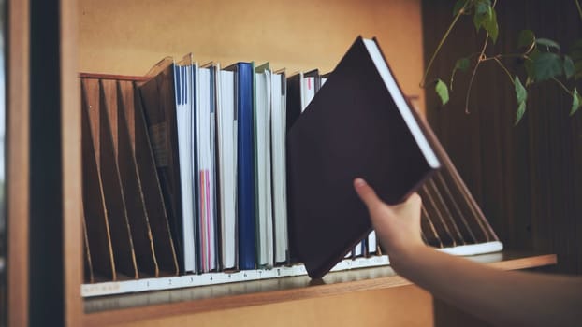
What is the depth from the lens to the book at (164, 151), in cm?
82.3
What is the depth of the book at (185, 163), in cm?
78.8
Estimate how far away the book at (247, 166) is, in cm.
83.2
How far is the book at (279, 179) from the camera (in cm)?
85.7
